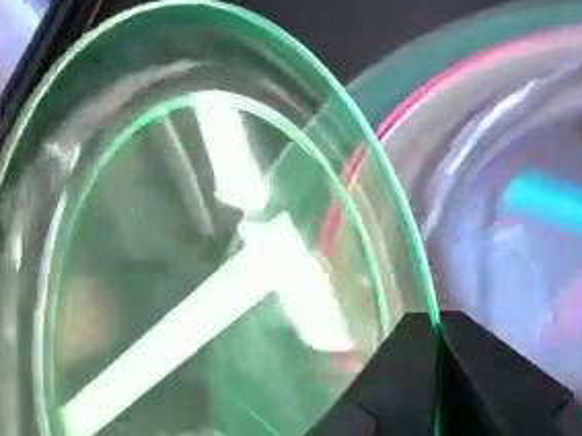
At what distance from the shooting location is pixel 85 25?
0.488 meters

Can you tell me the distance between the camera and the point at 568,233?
244mm

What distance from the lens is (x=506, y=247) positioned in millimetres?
250

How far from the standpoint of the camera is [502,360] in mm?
82

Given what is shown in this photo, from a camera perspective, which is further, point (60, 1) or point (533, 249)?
point (60, 1)

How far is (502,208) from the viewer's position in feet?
0.848

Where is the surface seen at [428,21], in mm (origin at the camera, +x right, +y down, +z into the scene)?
(75, -107, 356)

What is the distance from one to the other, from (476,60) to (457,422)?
223 mm

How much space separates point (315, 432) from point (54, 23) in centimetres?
47.3

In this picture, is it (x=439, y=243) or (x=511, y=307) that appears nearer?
(x=511, y=307)

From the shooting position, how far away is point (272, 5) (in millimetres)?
418

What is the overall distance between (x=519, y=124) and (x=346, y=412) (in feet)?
0.744

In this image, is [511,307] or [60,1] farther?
[60,1]

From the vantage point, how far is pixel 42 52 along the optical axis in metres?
0.464

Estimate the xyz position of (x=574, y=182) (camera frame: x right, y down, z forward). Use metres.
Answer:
(0.113, -0.014, 0.253)

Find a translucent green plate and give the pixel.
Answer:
(186, 237)

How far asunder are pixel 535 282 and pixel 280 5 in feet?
0.834

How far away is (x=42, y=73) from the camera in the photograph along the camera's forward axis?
1.495ft
